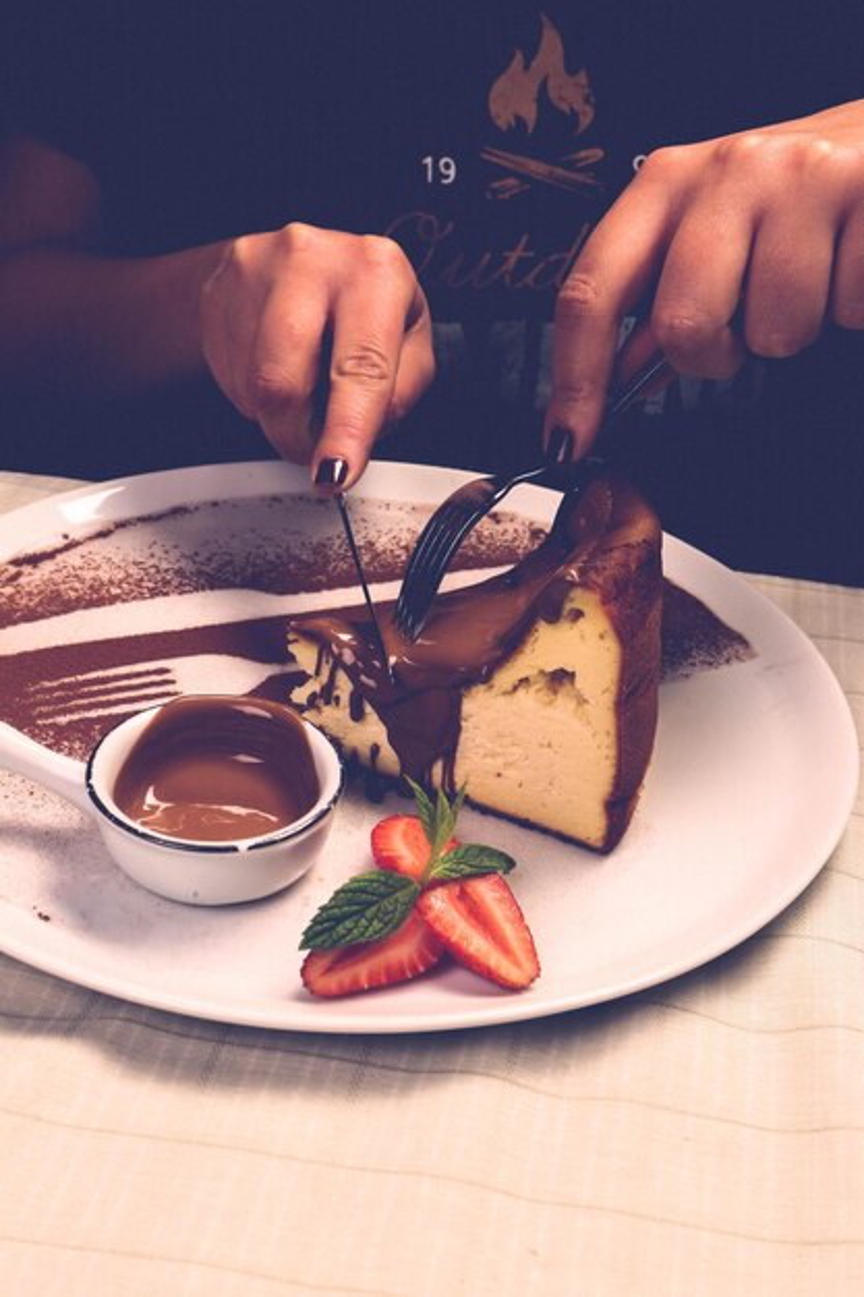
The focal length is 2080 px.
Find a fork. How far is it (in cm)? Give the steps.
Pixel: (485, 502)
Edge pixels: (394, 610), (664, 359)
Size in the image = sqrt((664 - 394)**2 + (610 - 359)**2) = 369 px
True size ~ 12.6 cm
Distance = focal length * true size / size in the image = 2080 * 12.6 / 369 = 71.0 cm
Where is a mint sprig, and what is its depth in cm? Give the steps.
Pixel: (400, 891)
Edge pixels: (301, 949), (465, 792)
Size in the image = sqrt((465 - 301)**2 + (949 - 792)**2) = 227 px
True size ~ 6.6 cm
Distance = focal length * true size / size in the image = 2080 * 6.6 / 227 = 60.5 cm
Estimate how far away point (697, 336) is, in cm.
69.9
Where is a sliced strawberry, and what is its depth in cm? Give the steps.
Pixel: (373, 960)
Edge pixels: (303, 981), (438, 941)
Size in the image = sqrt((438 - 303)**2 + (981 - 941)**2) = 141 px
True size ~ 4.1 cm
Distance = focal length * true size / size in the image = 2080 * 4.1 / 141 = 60.5 cm
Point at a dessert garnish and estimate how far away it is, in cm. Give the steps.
Pixel: (421, 910)
Edge pixels: (301, 947), (514, 865)
Size in the image = sqrt((514 - 301)**2 + (947 - 865)**2) = 228 px
True size ~ 6.7 cm
Distance = focal length * true size / size in the image = 2080 * 6.7 / 228 = 61.1 cm
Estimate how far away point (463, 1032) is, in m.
0.603
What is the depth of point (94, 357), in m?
0.951
